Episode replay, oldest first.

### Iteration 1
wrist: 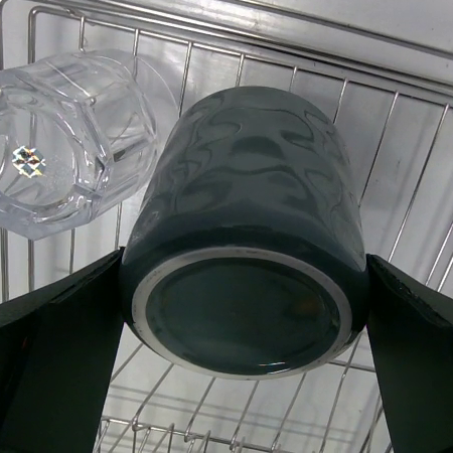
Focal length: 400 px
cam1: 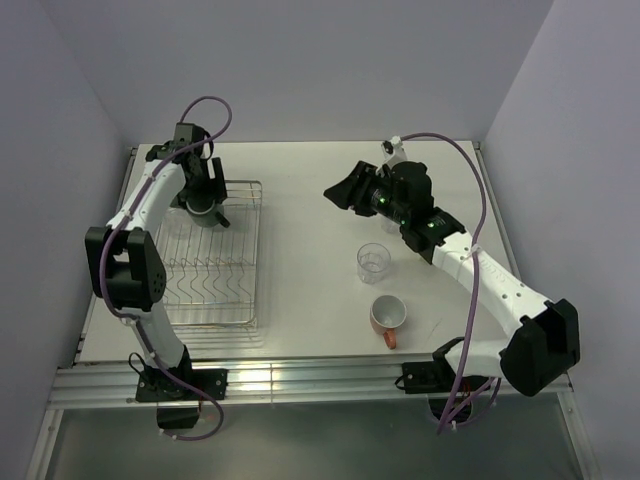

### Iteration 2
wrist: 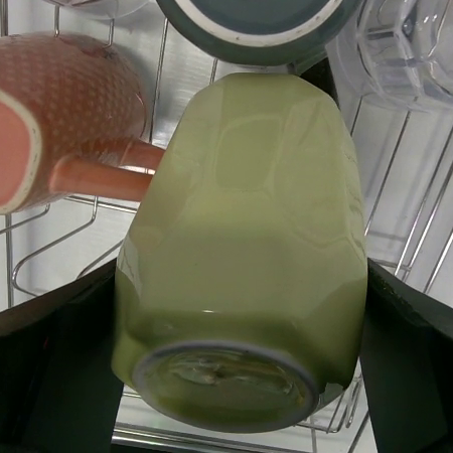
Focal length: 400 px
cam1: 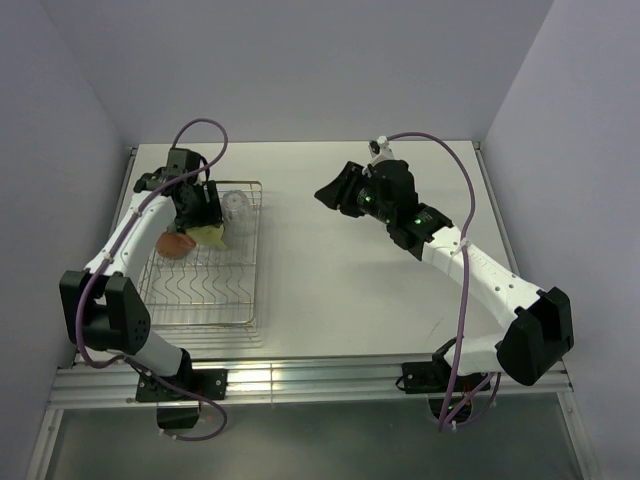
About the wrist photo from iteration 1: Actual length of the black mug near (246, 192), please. around 4.4 inches
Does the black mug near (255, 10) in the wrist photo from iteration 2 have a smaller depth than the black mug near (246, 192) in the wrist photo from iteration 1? no
